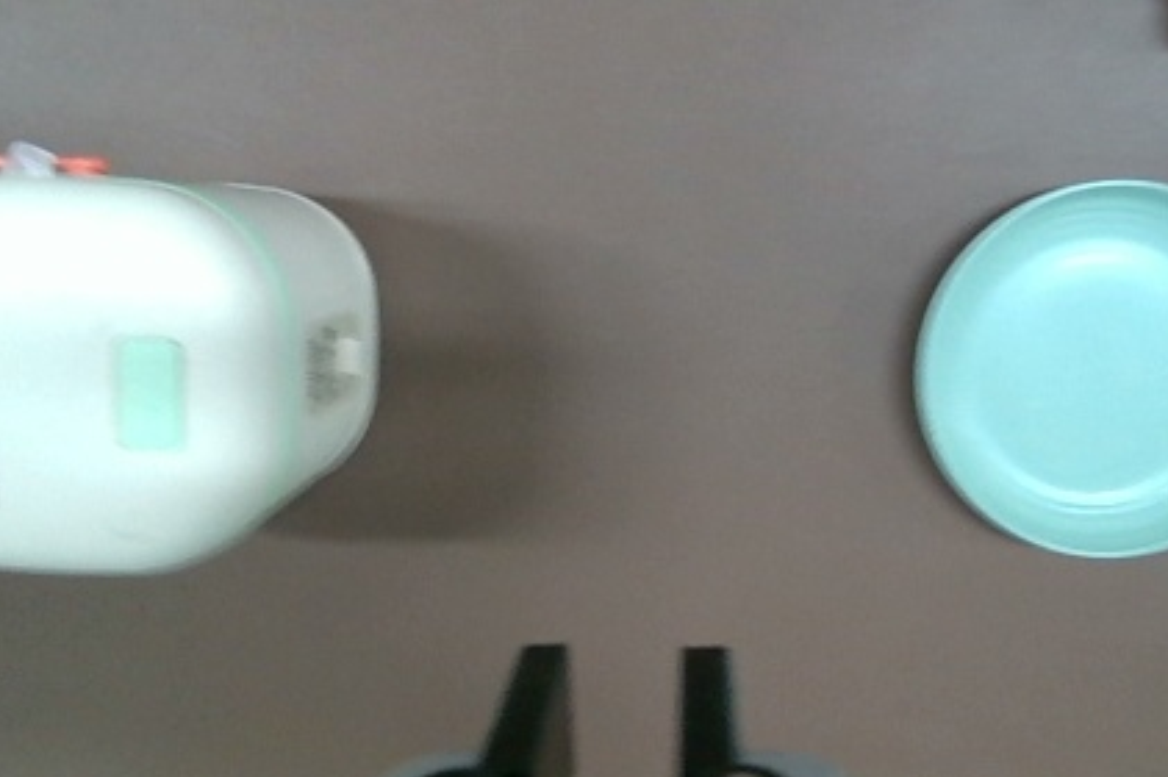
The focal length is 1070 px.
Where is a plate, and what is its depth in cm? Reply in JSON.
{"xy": [1116, 367], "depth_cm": 56.5}
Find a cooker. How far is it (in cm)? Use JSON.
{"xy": [79, 373], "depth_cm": 40.7}
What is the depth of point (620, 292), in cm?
57.8
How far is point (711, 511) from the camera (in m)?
0.590
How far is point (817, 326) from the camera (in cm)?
57.6
